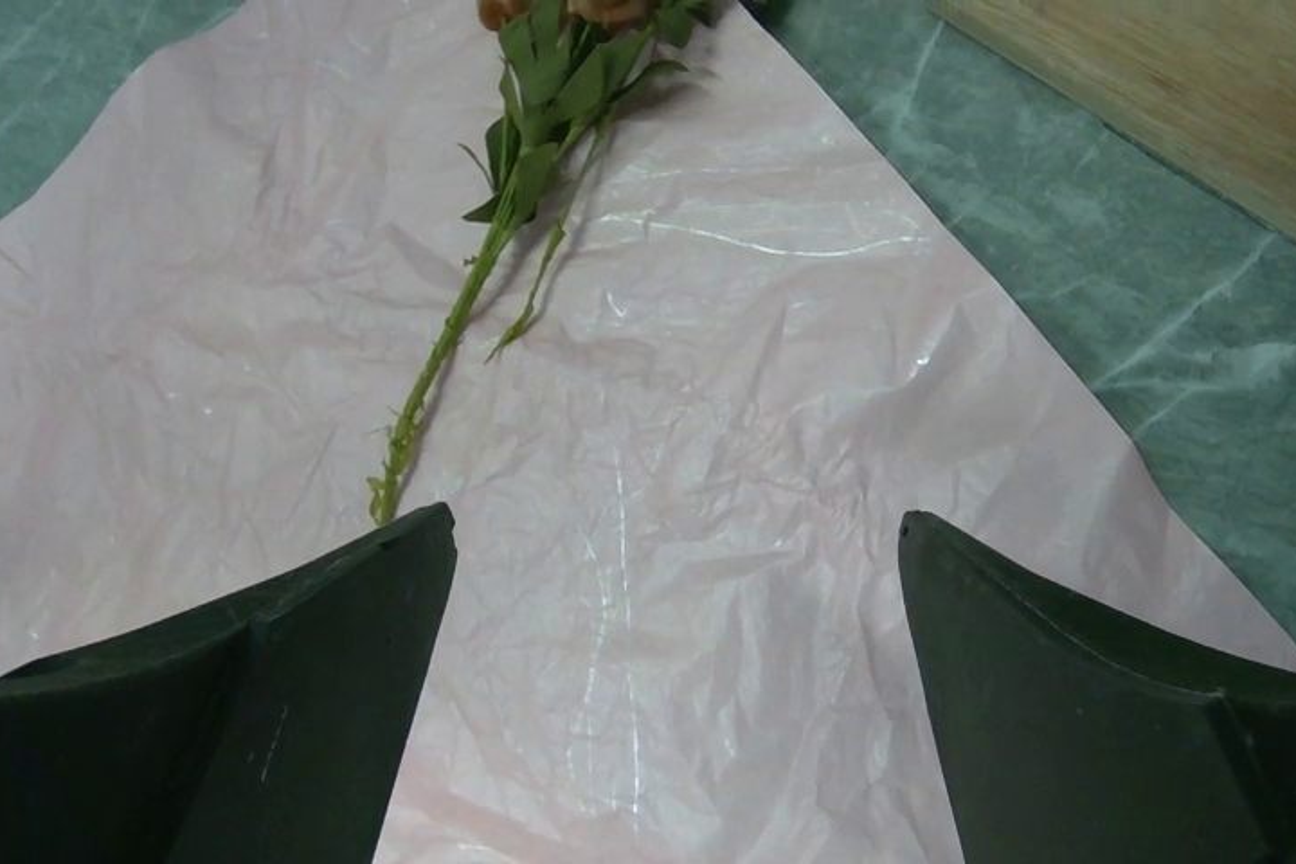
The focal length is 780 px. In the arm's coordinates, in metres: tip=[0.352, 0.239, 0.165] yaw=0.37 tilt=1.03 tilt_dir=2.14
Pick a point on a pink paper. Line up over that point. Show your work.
Pink paper: pixel (780, 378)
Going straight down, the gripper lands at: (811, 526)
Error right in the picture: about -0.011 m
Error up in the picture: about 0.055 m
Picture right, in the arm's axes = (cos(yaw), sin(yaw)) = (cos(0.37), sin(0.37)) = (0.932, 0.362)
Picture up, in the arm's axes = (-sin(yaw), cos(yaw)) = (-0.362, 0.932)
Move = error right * picture right + error up * picture up = -0.011 * (0.932, 0.362) + 0.055 * (-0.362, 0.932) = (-0.030, 0.047) m
New position = tip + move = (0.352, 0.239) + (-0.030, 0.047) = (0.322, 0.286) m
Distance to move = sqrt((-0.030)^2 + 0.047^2) = 0.056 m
Lined up already (within 0.02 m)? 0.056 >= 0.02, so no
